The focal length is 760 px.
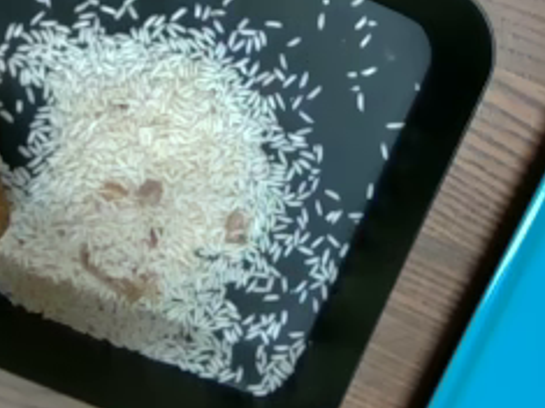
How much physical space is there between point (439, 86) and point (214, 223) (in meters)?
0.10

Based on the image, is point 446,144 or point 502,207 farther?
point 502,207

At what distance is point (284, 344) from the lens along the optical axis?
312 millimetres

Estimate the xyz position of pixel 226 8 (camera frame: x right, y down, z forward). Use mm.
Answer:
(-18, -76, 285)

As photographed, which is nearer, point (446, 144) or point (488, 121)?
point (446, 144)

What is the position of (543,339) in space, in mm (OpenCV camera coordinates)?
(111, 55, 321)

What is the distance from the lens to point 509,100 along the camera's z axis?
0.30 metres

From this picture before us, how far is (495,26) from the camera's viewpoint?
299mm

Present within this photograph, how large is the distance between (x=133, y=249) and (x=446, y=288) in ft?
0.42

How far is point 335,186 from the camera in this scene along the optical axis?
302mm

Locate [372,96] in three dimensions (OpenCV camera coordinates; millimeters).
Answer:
(39, -43, 296)

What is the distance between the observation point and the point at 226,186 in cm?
29.4

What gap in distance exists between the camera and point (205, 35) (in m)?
0.29

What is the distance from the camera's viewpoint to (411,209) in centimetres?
28.2

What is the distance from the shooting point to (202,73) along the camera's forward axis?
288mm

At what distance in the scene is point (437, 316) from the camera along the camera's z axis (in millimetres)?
318

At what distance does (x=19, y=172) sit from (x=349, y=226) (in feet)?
0.43

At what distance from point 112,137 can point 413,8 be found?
125mm

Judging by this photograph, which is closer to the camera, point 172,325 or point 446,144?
point 446,144

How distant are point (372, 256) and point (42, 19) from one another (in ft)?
0.51

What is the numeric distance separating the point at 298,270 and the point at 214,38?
0.321ft
